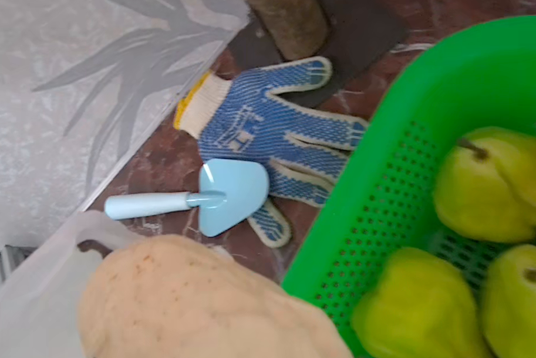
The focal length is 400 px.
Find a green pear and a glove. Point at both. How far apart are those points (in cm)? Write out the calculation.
Green pear: at (496, 194), depth ~ 22.0 cm
Glove: at (242, 123), depth ~ 41.4 cm
Offset in the image plane ~ 14.2 cm
Depth offset = 41.4 - 22.0 = 19.4 cm
Straight-line distance = sqrt(offset in the image plane**2 + depth offset**2) = sqrt(14.2**2 + 19.4**2) = 24.0 cm
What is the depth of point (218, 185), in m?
0.40
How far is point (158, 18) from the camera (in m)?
0.49
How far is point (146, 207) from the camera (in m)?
0.43
